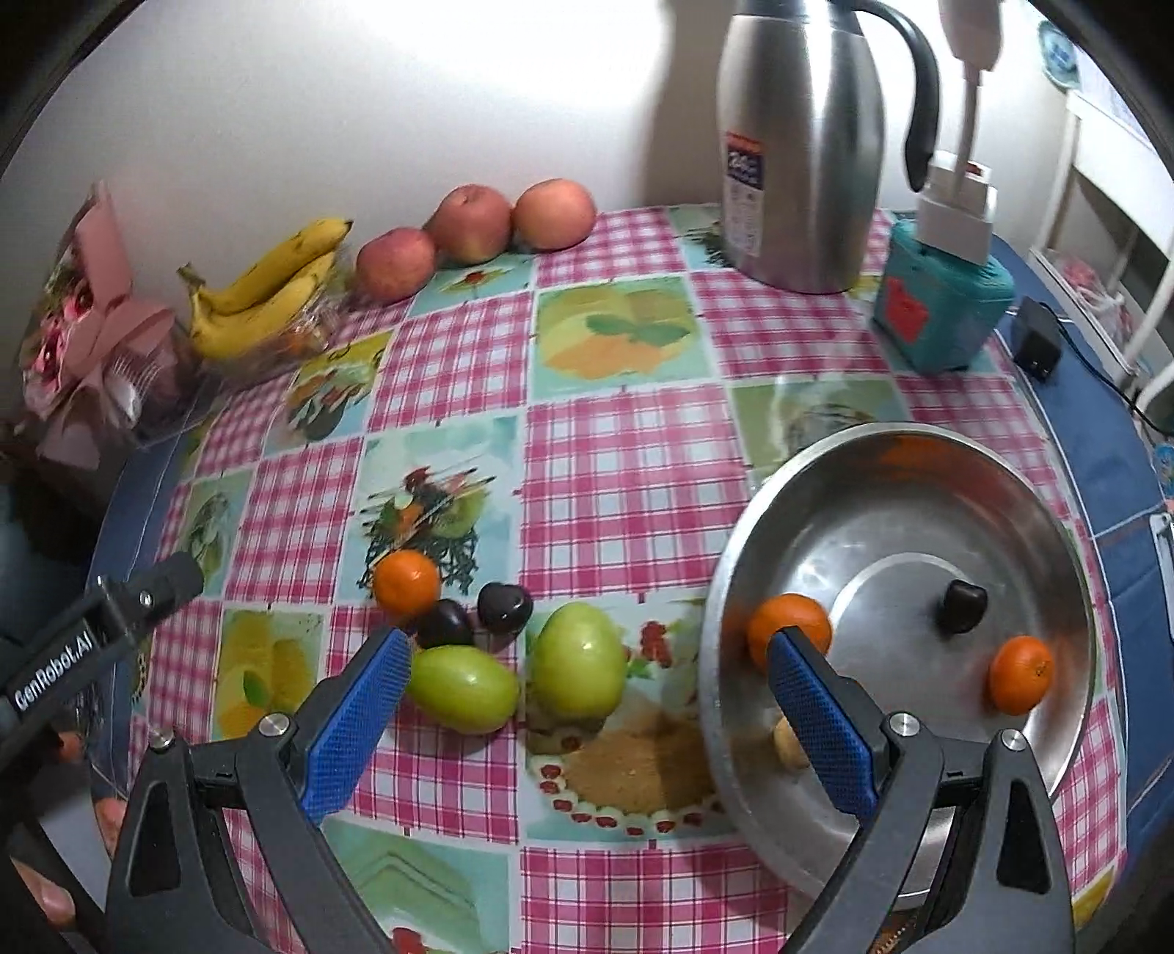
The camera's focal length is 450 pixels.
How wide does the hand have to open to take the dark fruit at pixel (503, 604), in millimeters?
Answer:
That'd be about 26 millimeters.
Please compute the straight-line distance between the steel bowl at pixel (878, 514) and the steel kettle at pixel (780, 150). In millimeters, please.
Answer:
~228 millimeters
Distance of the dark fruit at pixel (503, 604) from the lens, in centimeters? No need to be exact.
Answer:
I'd estimate 20 centimeters.
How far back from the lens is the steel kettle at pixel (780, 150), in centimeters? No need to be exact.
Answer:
Its depth is about 20 centimeters.
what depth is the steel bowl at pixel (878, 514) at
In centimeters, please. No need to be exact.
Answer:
Close to 20 centimeters.
